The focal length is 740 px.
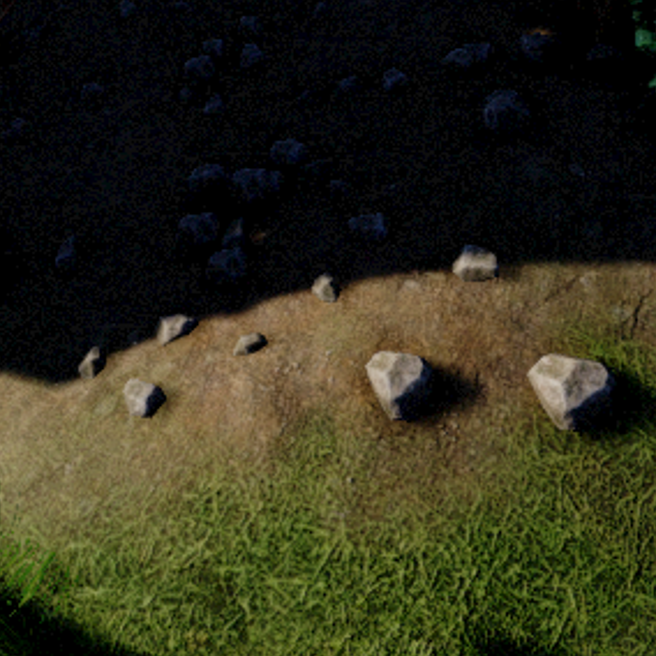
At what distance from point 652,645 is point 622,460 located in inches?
27.2

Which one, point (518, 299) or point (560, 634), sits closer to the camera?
point (560, 634)

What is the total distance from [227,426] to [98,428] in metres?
0.70

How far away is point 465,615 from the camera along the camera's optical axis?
11.0 feet

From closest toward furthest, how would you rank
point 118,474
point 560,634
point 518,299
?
point 560,634 < point 118,474 < point 518,299

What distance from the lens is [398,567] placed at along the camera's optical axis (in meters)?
3.41

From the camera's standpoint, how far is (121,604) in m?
3.45

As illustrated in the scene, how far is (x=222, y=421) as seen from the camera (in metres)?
3.74

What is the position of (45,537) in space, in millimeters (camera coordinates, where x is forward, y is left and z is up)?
(3626, 1349, -954)

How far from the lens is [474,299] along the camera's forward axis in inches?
157

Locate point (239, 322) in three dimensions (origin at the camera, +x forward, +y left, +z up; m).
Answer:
(4.15, 0.51, 0.05)

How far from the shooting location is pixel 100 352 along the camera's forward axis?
4.19 meters

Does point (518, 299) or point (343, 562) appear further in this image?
point (518, 299)

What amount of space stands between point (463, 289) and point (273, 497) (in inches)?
56.1

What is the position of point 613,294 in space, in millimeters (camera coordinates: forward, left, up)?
(4011, -1427, 210)

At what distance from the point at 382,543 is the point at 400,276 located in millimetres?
1369

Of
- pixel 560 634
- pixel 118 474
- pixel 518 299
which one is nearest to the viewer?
pixel 560 634

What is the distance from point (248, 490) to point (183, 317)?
1.09m

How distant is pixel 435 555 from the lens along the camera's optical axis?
343cm

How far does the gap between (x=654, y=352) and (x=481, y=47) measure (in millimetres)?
2768

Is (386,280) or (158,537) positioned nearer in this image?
(158,537)

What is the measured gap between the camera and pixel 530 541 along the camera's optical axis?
11.4 feet

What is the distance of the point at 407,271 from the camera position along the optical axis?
162 inches
